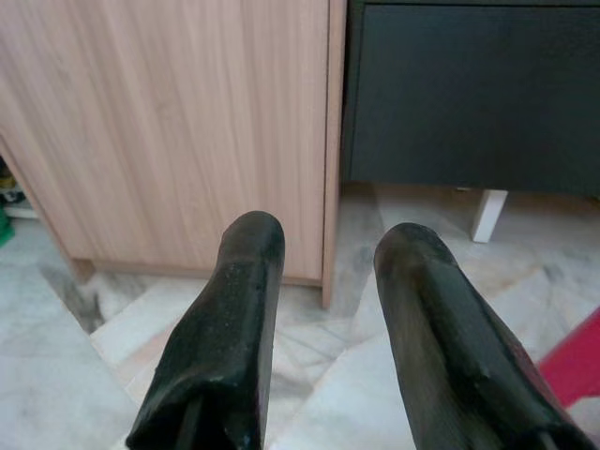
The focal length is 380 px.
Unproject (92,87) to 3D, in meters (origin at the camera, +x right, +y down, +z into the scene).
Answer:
(-0.305, -0.197, 0.552)

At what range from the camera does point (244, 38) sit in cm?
48.2

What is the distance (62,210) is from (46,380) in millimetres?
311

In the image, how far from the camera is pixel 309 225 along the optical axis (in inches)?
26.28

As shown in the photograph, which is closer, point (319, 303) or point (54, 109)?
point (54, 109)

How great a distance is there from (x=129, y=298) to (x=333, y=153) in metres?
0.567

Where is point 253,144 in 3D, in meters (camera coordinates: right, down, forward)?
(-0.073, -0.119, 0.578)

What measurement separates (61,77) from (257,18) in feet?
1.007

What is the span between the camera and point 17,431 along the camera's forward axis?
2.033 ft

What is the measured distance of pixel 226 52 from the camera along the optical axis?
0.495m

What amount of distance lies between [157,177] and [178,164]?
0.168 ft

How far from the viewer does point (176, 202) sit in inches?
26.43

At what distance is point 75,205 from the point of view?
0.709m

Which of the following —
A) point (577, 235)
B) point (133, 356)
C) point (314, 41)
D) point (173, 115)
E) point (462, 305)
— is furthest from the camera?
point (577, 235)

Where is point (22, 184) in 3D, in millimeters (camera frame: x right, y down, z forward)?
(-507, -70, 687)

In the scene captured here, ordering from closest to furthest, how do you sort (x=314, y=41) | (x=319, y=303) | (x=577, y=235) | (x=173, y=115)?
(x=314, y=41) → (x=173, y=115) → (x=319, y=303) → (x=577, y=235)

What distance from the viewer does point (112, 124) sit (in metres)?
0.587

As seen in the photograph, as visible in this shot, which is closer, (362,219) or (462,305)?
(462,305)

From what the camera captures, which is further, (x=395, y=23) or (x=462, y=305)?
(x=395, y=23)

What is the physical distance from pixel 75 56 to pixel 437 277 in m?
0.614

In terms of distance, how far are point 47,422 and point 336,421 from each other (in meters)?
0.480

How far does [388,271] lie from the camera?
0.095 meters

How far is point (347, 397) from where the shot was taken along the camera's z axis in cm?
65.7
